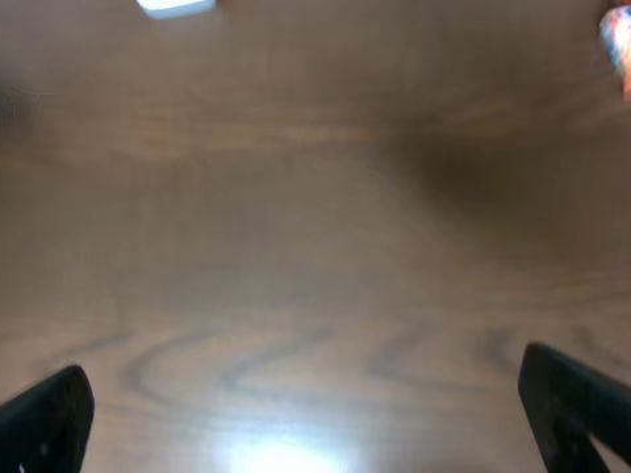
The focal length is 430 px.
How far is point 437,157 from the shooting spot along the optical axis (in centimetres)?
41.7

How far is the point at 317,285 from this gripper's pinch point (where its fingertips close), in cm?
30.8

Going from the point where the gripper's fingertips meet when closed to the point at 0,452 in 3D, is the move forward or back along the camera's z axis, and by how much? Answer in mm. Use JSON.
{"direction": "back", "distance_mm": 29}

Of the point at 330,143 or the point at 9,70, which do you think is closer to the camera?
the point at 330,143

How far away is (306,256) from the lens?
40.9 centimetres

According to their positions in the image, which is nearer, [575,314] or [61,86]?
[575,314]

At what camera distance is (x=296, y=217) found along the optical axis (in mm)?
419

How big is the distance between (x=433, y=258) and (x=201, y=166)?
0.25 metres

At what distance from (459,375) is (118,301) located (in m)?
0.33

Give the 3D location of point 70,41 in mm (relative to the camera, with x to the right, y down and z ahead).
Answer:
(-294, -234, 491)

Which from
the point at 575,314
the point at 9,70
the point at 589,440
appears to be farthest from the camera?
the point at 9,70

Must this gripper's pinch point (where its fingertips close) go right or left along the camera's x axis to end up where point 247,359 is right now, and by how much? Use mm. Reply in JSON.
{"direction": "left", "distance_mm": 58}

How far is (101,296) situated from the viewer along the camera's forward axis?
1.387 feet

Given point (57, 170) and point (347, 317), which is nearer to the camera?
point (347, 317)

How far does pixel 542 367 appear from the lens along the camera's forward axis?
89 millimetres

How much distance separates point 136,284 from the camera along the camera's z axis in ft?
1.38

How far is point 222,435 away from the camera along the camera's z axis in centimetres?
38.2

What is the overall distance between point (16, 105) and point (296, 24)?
342 mm

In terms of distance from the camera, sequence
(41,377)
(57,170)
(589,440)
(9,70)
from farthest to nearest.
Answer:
(9,70) → (57,170) → (41,377) → (589,440)

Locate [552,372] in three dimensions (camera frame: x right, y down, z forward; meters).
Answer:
(0.046, 0.027, 0.086)

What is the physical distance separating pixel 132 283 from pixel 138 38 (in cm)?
28.4

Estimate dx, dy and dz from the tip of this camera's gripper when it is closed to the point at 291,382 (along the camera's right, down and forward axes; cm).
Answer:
(-1.7, 9.8, 29.1)

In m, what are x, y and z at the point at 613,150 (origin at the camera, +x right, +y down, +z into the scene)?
(0.271, -0.079, 0.400)

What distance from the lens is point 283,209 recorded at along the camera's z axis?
42.2 cm

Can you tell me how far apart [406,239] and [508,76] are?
0.19m

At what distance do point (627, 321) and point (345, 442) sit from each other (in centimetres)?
25.9

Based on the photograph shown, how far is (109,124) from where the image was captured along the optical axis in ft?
1.52
